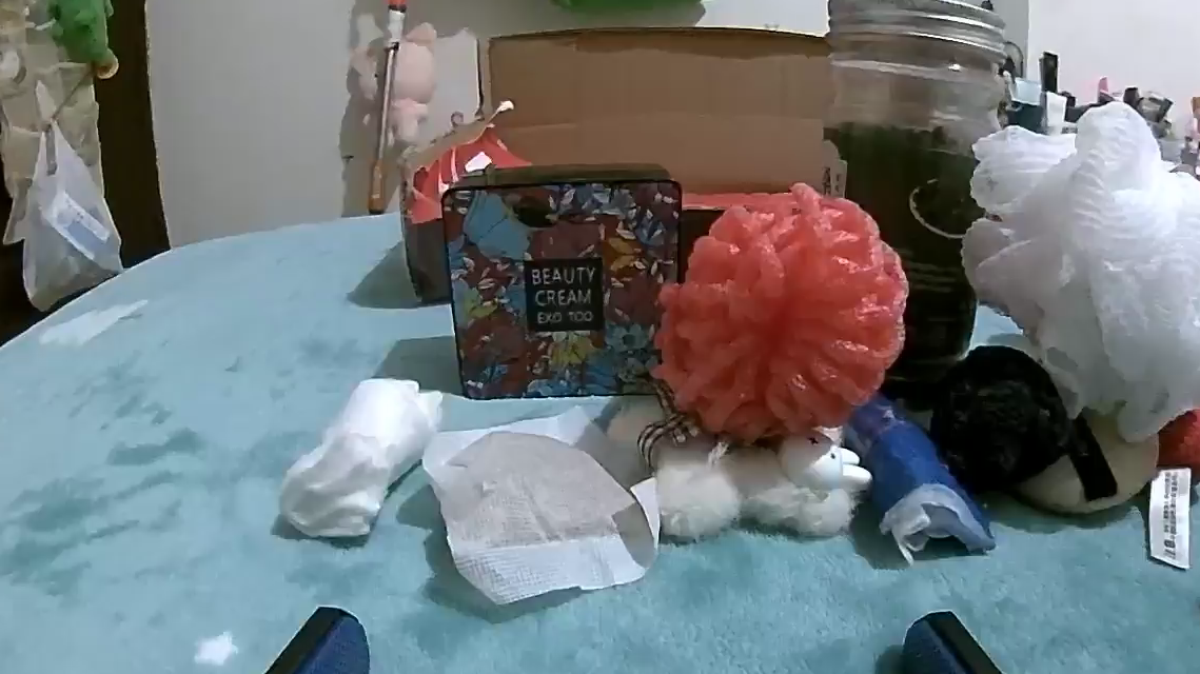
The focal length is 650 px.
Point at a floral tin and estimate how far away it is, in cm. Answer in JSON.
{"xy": [564, 288], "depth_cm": 18.5}
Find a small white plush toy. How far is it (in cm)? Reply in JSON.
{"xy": [764, 488], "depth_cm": 13.9}
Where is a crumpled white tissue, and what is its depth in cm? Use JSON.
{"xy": [358, 461], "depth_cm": 13.6}
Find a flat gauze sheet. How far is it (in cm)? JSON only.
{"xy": [537, 519], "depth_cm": 12.7}
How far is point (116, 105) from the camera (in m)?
0.947
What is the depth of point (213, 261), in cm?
40.5
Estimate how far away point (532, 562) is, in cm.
12.0
